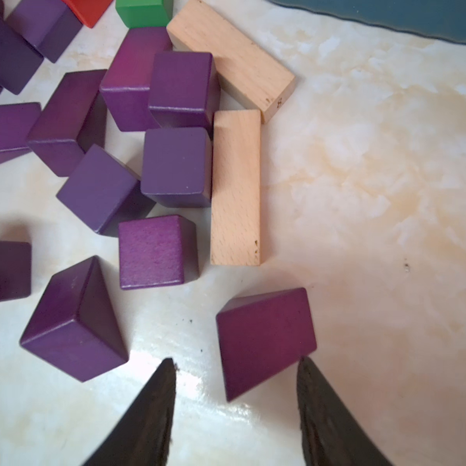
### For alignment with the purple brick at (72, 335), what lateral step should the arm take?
0.075 meters to the left

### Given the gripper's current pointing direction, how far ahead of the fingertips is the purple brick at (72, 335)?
0.023 meters

